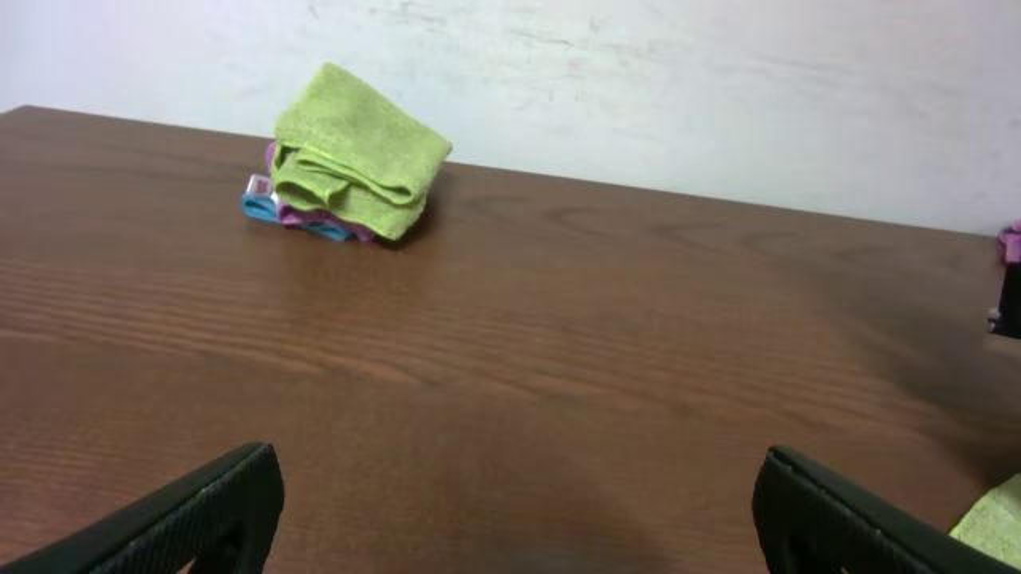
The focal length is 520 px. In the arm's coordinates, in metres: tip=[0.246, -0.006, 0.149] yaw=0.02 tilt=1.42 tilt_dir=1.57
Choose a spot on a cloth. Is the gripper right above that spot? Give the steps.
Cloth: at (996, 526)
Going straight down, the gripper lands: below the picture
Offset right in the picture ~ 0.298 m
Offset up in the picture ~ 0.103 m
Picture right, in the arm's axes = (cos(yaw), sin(yaw)) = (cos(0.02), sin(0.02)) = (1.000, 0.020)
Picture up, in the arm's axes = (-sin(yaw), cos(yaw)) = (-0.020, 1.000)
Move = offset right * picture right + offset up * picture up = 0.298 * (1.000, 0.020) + 0.103 * (-0.020, 1.000) = (0.296, 0.109) m
Target = tip + move = (0.246, -0.006) + (0.296, 0.109) = (0.542, 0.103) m
Distance to move = sqrt(0.296**2 + 0.109**2) = 0.315 m
Lined up (within 0.02 m)? 0.315 >= 0.02, so no
